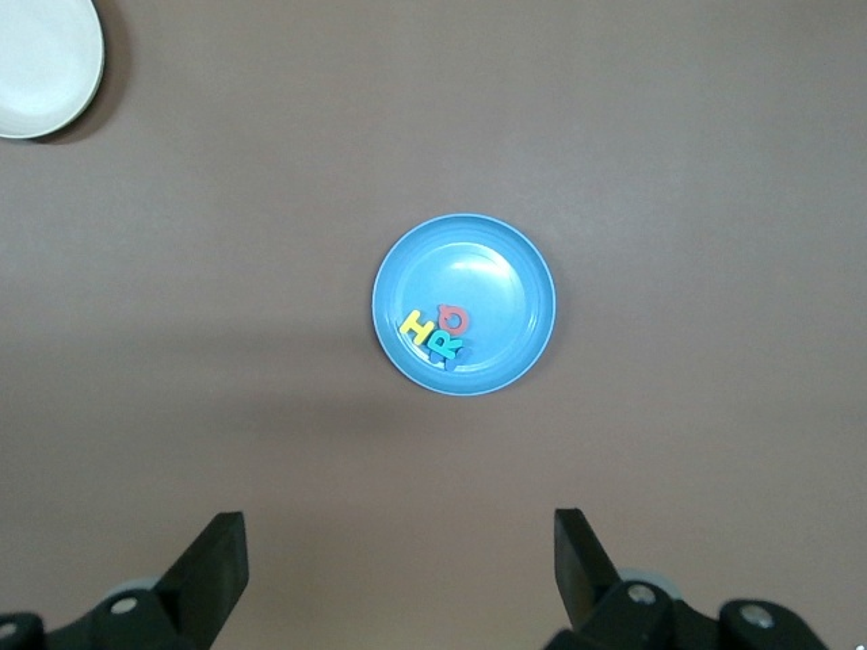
Query: Find the true width of the blue plate seen at (495, 278). Round it.
Result: 20 cm
Query: Now find how far the blue plate seen at (495, 278) is from the cream plate seen at (41, 60). Round it.
Result: 55 cm
Query: So how far away from us is the cream plate seen at (41, 60) in this picture? Round it.
Result: 57 cm
